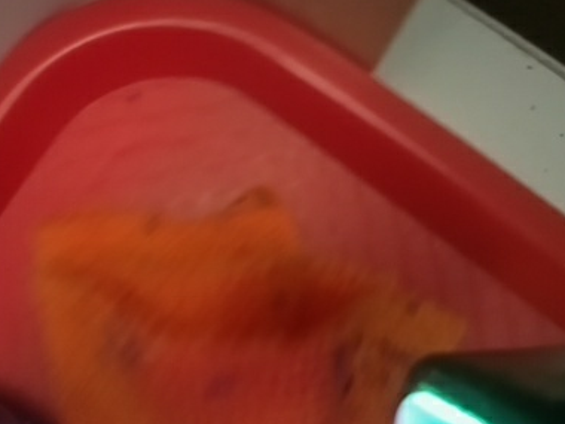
How far back from the lens is the surface at (27,76)? Answer in inches. A rough figure will do. Return JSON.
Answer:
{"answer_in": 4}
In this photo, does the surface at (284,12) lie less than 3 inches from the point the shot was taken from? Return JSON.
Answer:
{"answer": false}
I'd like to know which is nearer the camera: the surface at (430,17) or the surface at (185,400). Return JSON.
Answer:
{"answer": "surface at (185,400)"}
How far away from the viewer does the surface at (222,34) sit? Answer in inches. A rough figure will do. Return JSON.
Answer:
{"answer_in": 5}
Checking: how far is the surface at (97,313) from my camera right now? Answer in inches. A rough figure will do. Return JSON.
Answer:
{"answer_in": 5}
From the camera, how far is the surface at (454,264)? Answer in inches. A rough figure will do. Return JSON.
Answer:
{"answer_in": 5}
